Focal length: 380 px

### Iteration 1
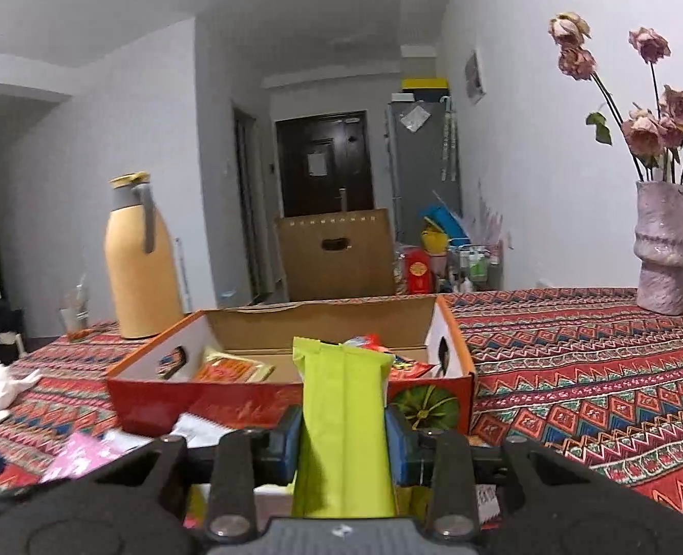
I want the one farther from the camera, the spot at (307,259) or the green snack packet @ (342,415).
spot at (307,259)

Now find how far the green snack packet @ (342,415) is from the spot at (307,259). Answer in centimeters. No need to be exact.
115

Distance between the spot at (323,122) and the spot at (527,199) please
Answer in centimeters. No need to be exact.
372


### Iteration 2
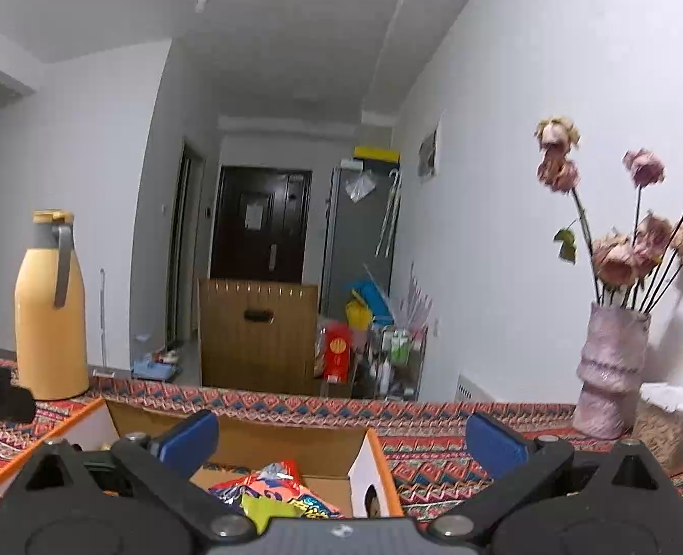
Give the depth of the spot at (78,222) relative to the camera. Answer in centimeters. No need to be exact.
242


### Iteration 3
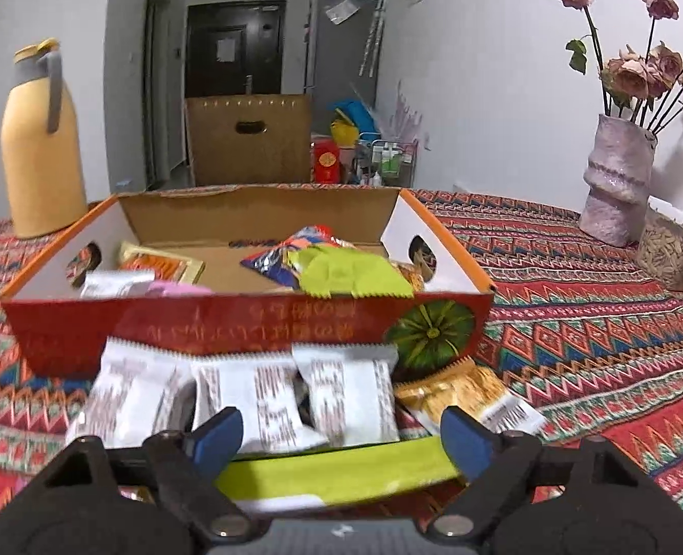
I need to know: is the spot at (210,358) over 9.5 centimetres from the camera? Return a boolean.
true

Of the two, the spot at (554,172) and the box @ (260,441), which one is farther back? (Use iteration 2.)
spot at (554,172)

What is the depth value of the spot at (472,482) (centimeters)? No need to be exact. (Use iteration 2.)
40

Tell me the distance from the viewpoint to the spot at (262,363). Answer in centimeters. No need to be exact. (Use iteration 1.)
46

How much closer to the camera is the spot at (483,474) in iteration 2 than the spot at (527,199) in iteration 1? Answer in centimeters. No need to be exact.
115

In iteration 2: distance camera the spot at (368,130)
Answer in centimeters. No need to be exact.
373

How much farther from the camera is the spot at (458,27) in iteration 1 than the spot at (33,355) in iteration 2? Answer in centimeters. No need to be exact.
177

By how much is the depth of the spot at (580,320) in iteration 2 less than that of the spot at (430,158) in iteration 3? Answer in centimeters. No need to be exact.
99

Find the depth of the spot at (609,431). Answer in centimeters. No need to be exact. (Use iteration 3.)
20

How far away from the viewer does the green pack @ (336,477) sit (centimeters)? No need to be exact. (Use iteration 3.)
12

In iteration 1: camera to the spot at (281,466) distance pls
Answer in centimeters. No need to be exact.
9

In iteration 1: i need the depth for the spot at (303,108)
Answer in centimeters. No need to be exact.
466

